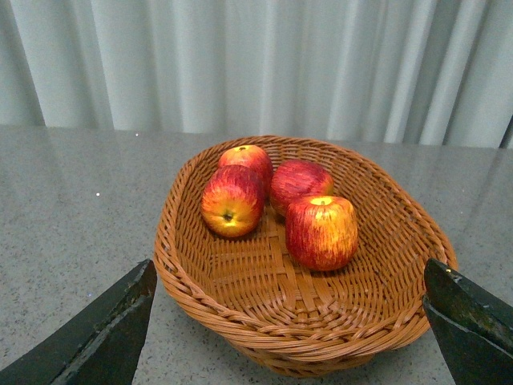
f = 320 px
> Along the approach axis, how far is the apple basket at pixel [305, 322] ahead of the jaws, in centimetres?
9.0 cm
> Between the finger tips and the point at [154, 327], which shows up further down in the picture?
The point at [154, 327]
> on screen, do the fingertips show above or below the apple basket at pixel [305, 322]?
Above
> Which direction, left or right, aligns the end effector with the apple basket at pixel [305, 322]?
Right
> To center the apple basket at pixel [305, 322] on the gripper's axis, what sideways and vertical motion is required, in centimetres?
Right: 3.0 cm and down: 14.1 cm
